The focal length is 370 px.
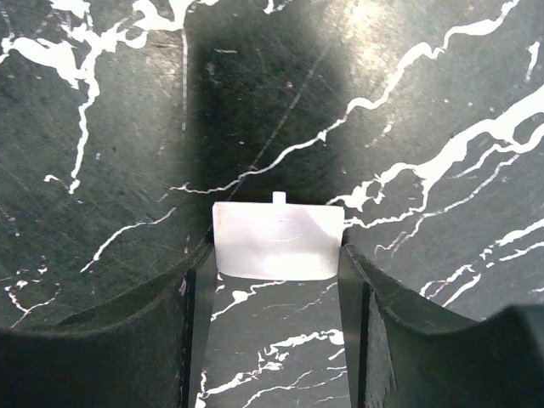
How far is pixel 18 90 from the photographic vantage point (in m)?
0.121

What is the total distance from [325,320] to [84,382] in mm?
132

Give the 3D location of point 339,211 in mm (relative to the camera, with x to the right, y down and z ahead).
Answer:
(26, 3, 139)

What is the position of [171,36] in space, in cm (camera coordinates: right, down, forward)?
(-3.0, -5.0, 11.2)

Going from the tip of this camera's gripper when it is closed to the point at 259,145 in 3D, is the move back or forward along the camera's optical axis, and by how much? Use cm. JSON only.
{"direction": "back", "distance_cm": 2.0}

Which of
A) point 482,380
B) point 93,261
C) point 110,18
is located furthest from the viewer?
point 93,261

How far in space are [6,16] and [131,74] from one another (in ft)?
0.117

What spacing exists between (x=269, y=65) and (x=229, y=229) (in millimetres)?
61

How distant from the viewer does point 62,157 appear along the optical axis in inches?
5.24

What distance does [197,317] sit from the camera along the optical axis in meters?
0.117

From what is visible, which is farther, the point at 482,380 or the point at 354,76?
the point at 354,76

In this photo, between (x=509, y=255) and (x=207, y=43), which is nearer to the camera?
(x=207, y=43)

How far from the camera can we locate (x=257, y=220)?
139mm

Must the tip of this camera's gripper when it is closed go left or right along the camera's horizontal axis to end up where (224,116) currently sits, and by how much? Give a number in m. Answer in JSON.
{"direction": "left", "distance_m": 0.018}

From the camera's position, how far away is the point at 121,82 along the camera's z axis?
11.9cm

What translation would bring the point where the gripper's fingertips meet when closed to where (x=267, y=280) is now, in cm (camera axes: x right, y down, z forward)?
(-0.4, 1.4, 1.3)

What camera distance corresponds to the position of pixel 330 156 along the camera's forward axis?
0.131 meters

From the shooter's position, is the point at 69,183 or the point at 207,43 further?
the point at 69,183

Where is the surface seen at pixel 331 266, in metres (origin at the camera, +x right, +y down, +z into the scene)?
(0.024, 0.025, 0.148)

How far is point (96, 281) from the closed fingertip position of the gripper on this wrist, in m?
0.080

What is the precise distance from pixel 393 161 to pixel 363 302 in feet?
0.192

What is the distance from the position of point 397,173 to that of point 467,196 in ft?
0.103

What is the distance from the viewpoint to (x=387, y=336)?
72 mm

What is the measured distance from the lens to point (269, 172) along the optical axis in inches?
5.29

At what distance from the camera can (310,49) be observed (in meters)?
0.113

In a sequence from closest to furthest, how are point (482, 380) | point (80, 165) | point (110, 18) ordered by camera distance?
point (482, 380), point (110, 18), point (80, 165)

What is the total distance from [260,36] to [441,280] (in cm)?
12.7
